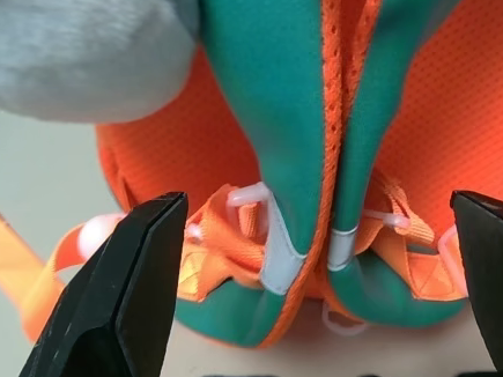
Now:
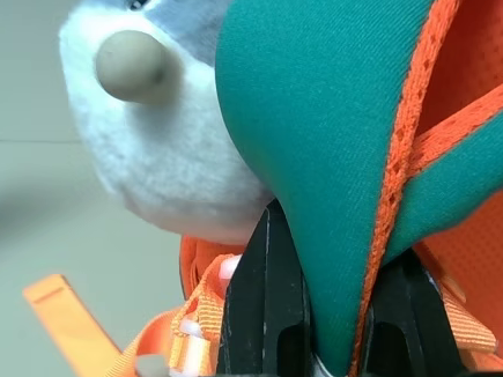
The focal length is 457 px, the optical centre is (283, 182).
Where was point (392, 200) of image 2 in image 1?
moved
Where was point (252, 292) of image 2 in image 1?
on the gripper
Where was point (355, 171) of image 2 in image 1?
moved
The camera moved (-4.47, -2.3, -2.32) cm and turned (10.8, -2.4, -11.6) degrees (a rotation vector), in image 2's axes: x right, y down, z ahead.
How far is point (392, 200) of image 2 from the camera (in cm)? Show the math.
In image 1: it moved, so can't triangulate
Depth ≈ 7.1 cm
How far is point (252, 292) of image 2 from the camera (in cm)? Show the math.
In image 1: it moves with the camera, so can't triangulate
Depth ≈ 8.2 cm
